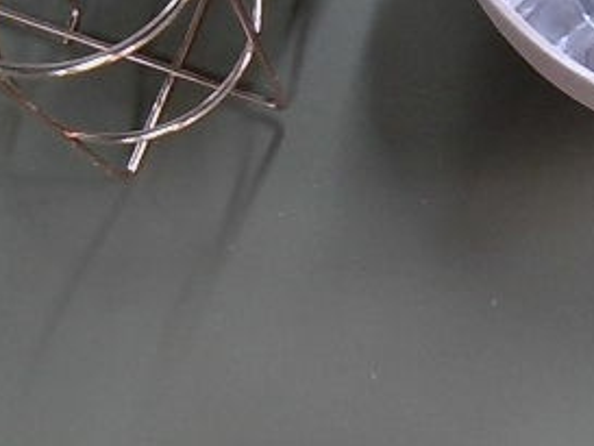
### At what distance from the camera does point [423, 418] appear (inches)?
13.7 inches.

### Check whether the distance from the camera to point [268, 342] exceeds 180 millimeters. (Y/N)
Y.

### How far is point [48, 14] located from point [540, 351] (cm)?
22.3 centimeters.

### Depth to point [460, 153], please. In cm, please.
36.6 centimeters.

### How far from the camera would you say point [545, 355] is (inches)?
13.6 inches.

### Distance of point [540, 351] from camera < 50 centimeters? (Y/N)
Y.

